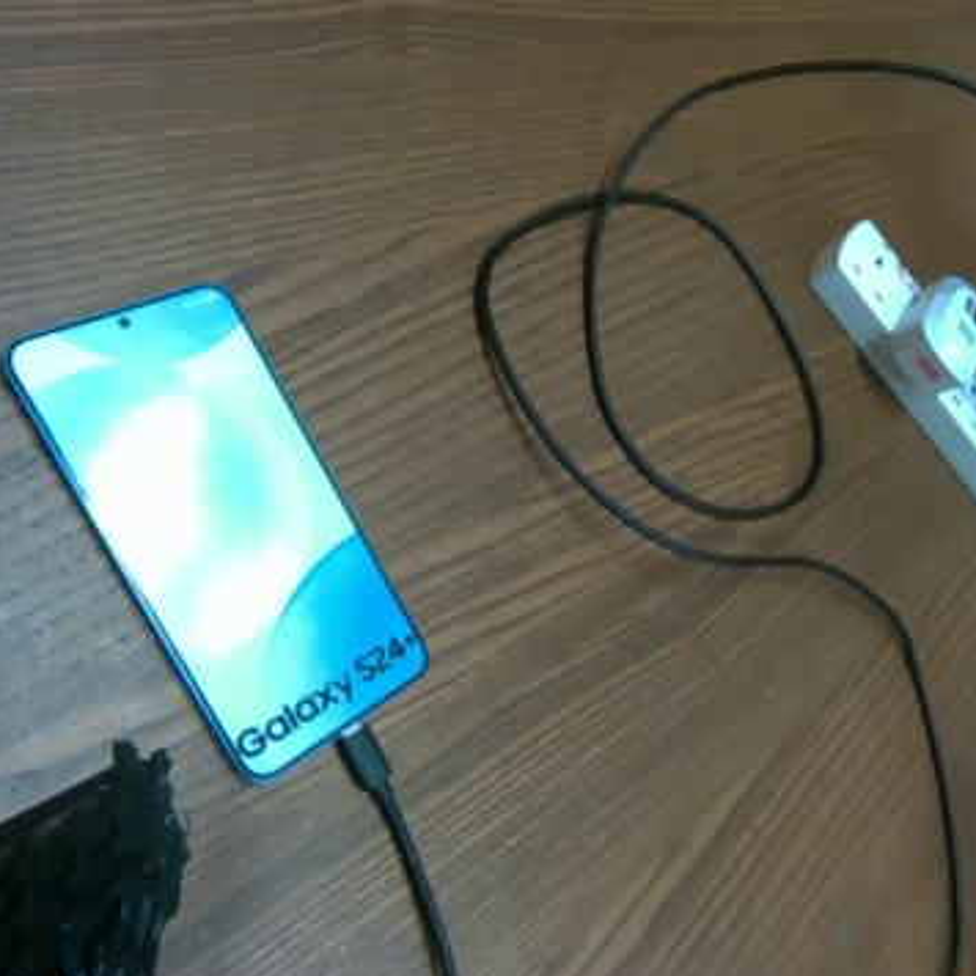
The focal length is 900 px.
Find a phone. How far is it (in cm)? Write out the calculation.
Location: (149, 389)
Opposite edges: (106, 314), (345, 725)
Span in the image = sqrt((345 - 106)^2 + (725 - 314)^2) = 475 px
Actual span: about 15.6 cm
Depth = focal length * actual span / span in the image = 900 * 15.6 / 475 = 29.6 cm
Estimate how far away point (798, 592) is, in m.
0.468
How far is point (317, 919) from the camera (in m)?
0.292
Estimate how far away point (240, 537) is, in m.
0.296
